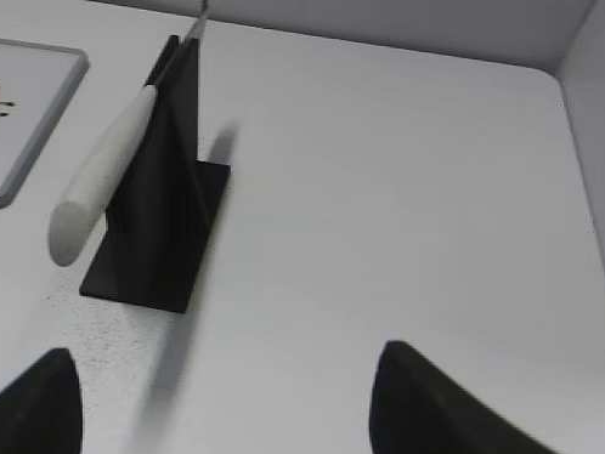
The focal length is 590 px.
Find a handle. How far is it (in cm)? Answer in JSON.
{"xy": [90, 193], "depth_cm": 28.3}
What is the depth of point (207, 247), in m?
0.457
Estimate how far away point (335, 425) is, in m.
0.371
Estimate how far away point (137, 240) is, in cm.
37.4
